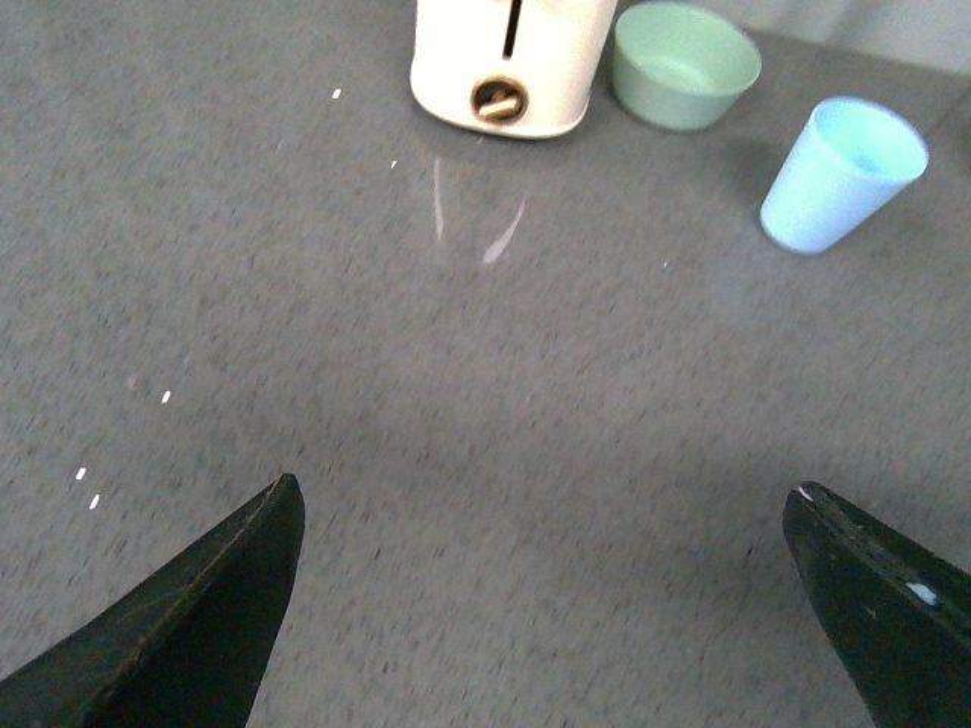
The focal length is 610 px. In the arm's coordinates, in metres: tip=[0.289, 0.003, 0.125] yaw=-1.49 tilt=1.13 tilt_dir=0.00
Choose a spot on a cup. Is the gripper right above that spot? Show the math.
Cup: at (841, 173)
Where the gripper would land: (419, 673)
Gap right in the picture ≈ 0.232 m
Gap up in the picture ≈ 0.273 m
Picture right, in the arm's axes = (cos(yaw), sin(yaw)) = (cos(-1.49), sin(-1.49)) = (0.081, -0.997)
Picture up, in the arm's axes = (-sin(yaw), cos(yaw)) = (0.997, 0.081)
Move = gap right · picture right + gap up · picture up = 0.232 · (0.081, -0.997) + 0.273 · (0.997, 0.081) = (0.291, -0.209) m
New position = tip + move = (0.289, 0.003) + (0.291, -0.209) = (0.580, -0.206) m
Length of the move = √(0.291² + (-0.209)²) = 0.358 m
Lined up (within 0.02 m)? 0.358 ≥ 0.02, so no
